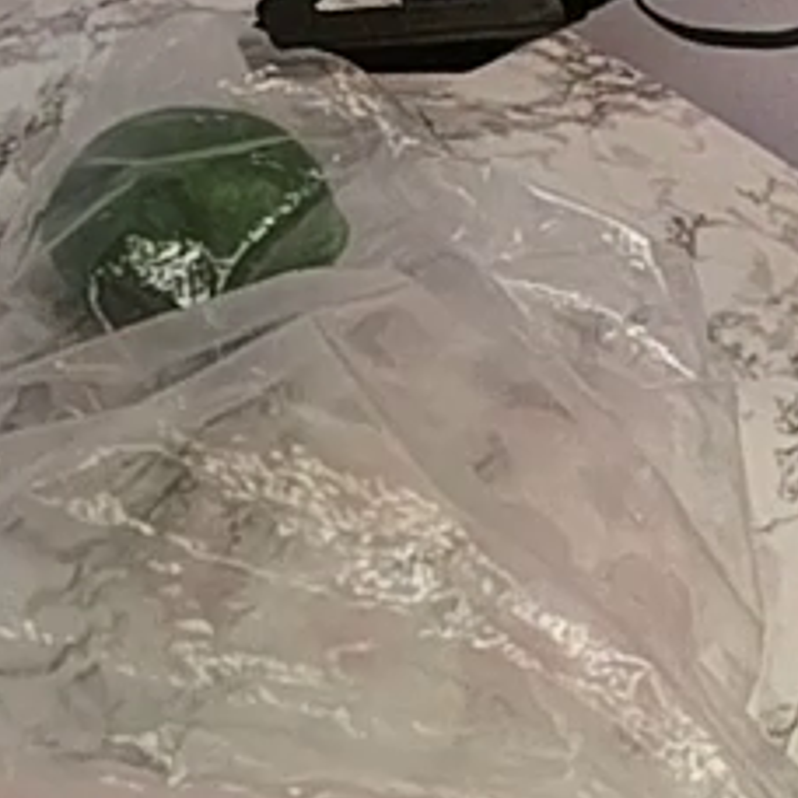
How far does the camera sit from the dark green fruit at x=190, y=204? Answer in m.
0.301 m
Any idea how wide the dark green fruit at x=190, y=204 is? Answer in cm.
7.9 cm
